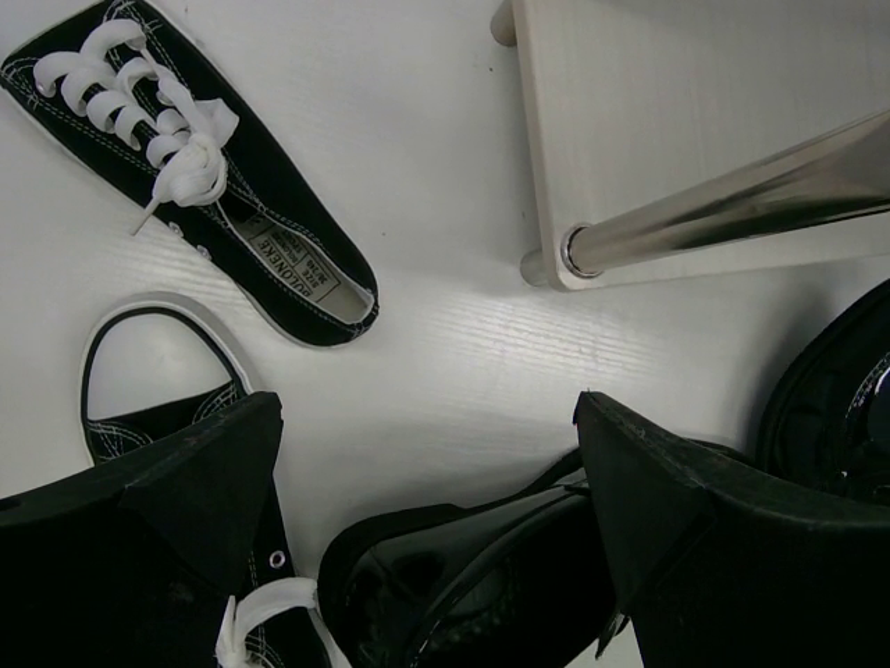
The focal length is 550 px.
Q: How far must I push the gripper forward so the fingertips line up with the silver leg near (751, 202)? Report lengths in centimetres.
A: Something like 6.8 centimetres.
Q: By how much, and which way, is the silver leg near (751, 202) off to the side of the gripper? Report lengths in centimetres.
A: From here, 10.7 centimetres right.
